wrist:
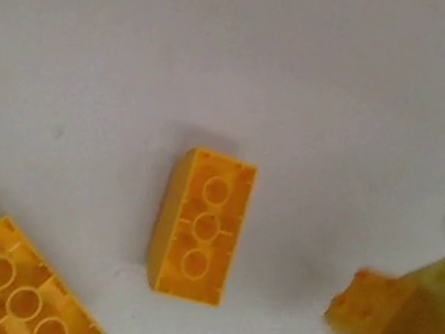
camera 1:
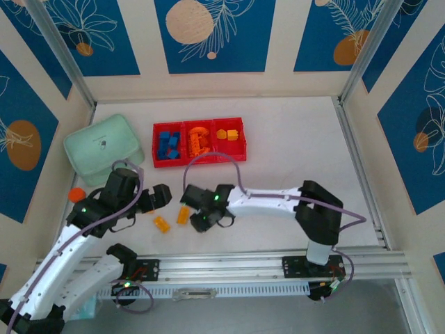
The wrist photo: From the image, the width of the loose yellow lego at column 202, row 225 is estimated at 4 centimetres.
